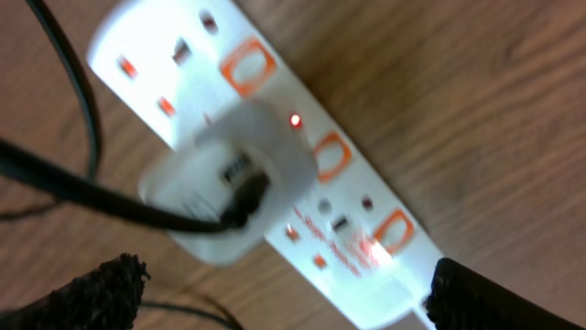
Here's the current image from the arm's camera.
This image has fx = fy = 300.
- Can you tell me the distance from the gripper's fingers to the red light at (x=296, y=118)?
- ~6.7 centimeters
